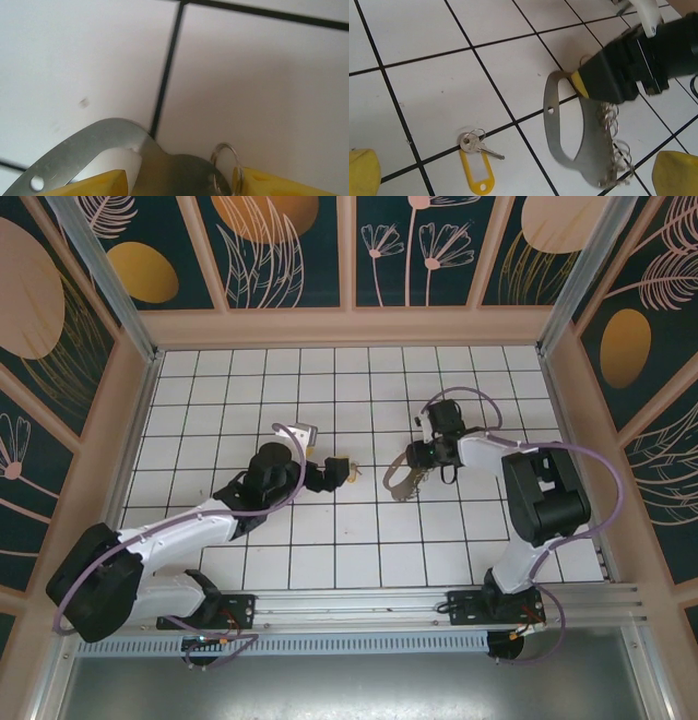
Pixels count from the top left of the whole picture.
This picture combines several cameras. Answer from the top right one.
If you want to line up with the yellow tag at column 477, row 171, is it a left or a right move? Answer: left
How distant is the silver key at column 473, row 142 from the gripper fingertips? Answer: about 6.5 in
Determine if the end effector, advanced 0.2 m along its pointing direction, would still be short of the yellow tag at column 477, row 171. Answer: no
